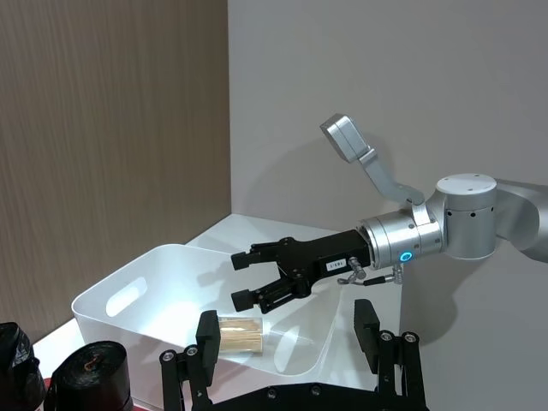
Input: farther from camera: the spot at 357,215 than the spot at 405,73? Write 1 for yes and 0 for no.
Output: 1
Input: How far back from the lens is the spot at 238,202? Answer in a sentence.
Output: The distance between the lens and the spot at 238,202 is 0.990 metres.
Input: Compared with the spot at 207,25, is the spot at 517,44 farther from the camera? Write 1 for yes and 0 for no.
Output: 0
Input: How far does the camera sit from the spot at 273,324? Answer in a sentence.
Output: Measured from the camera, the spot at 273,324 is 0.522 metres away.
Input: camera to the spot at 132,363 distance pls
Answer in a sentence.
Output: The range from the camera to the spot at 132,363 is 0.375 metres.
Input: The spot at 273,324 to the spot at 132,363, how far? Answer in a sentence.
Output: A string stretched from the spot at 273,324 to the spot at 132,363 would measure 0.216 metres.
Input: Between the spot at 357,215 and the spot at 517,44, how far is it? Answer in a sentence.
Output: The straight-line distance between the spot at 517,44 and the spot at 357,215 is 0.483 metres.
